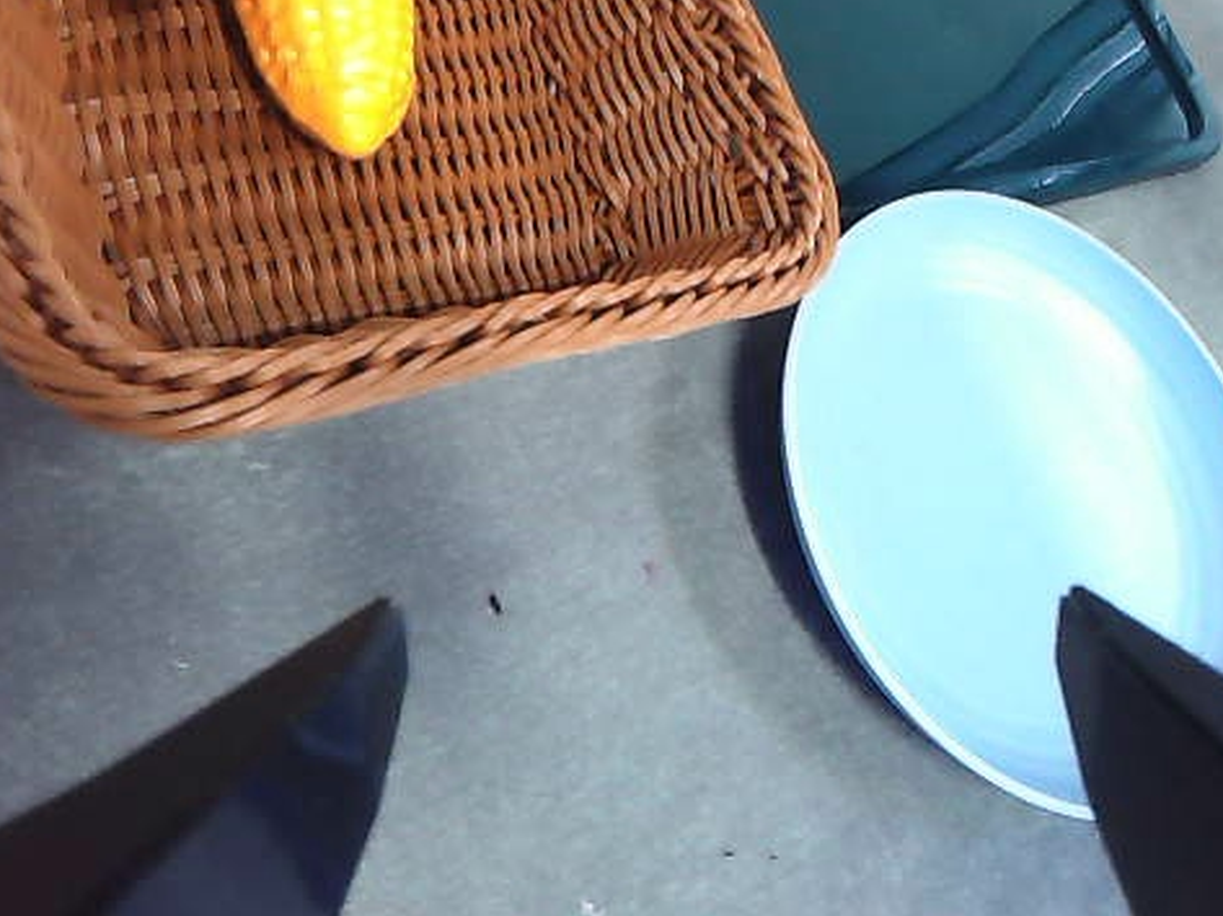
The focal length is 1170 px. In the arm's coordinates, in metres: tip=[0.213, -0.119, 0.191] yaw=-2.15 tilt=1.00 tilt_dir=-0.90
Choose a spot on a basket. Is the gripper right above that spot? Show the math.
Basket: pixel (603, 174)
Spot straight below the gripper: (394, 873)
Error right in the picture ~ 0.026 m
Error up in the picture ~ 0.184 m
Picture right, in the arm's axes = (cos(yaw), sin(yaw)) = (cos(-2.15), sin(-2.15)) = (-0.547, -0.837)
Picture up, in the arm's axes = (-sin(yaw), cos(yaw)) = (0.837, -0.547)
Move = error right * picture right + error up * picture up = 0.026 * (-0.547, -0.837) + 0.184 * (0.837, -0.547) = (0.140, -0.122) m
Target = tip + move = (0.213, -0.119) + (0.140, -0.122) = (0.353, -0.241) m
Distance to move = sqrt(0.140**2 + (-0.122)**2) = 0.186 m
Lined up (within 0.02 m)? 0.186 >= 0.02, so no
